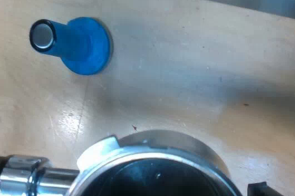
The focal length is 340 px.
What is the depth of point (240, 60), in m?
0.276
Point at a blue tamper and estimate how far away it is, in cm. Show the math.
Position in the image: (77, 43)
Opposite edges: (70, 20), (70, 70)
Size in pixels = 70 − 20 = 50 px
True size ≈ 4.4 cm
Depth = focal length × true size ÷ size in pixels = 340 × 4.4 ÷ 50 = 29.9 cm
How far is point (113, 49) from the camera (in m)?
0.310
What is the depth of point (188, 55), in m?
0.288
